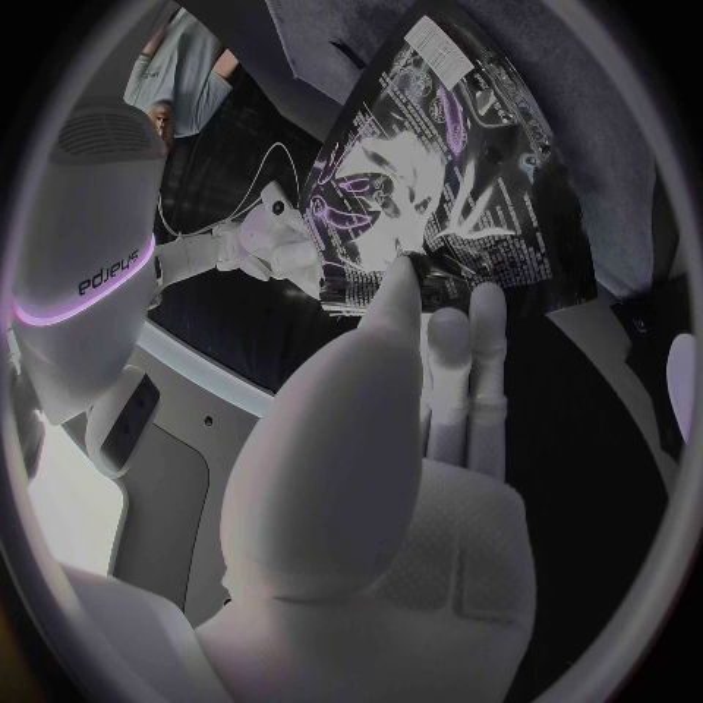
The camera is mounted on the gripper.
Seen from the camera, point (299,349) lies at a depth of 64.8 in.
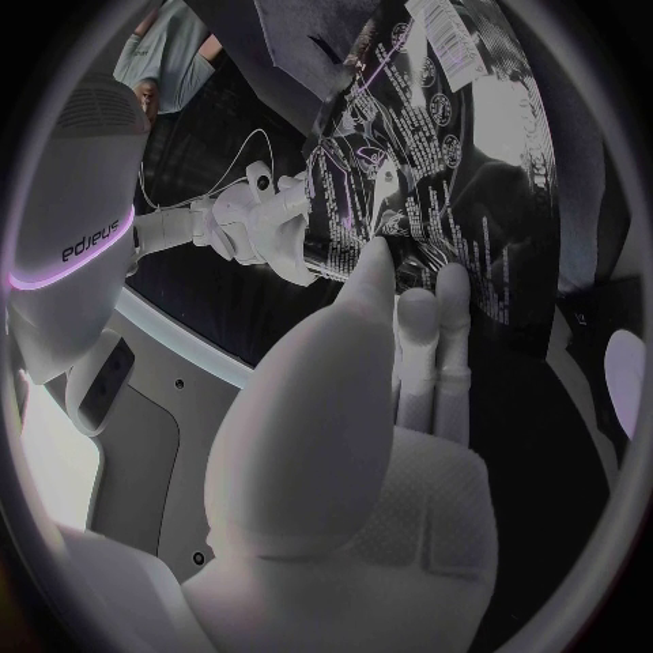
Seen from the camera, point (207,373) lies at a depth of 56.5 in.
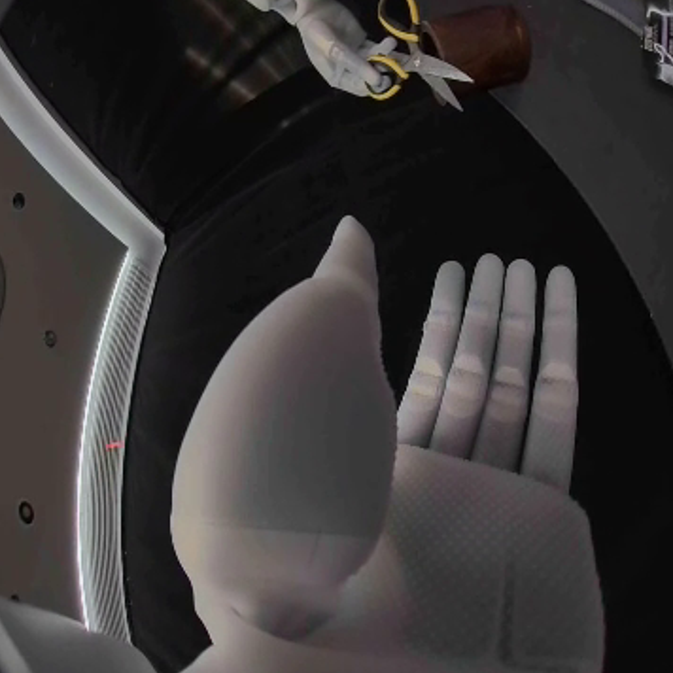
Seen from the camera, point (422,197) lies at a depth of 28.2 in.
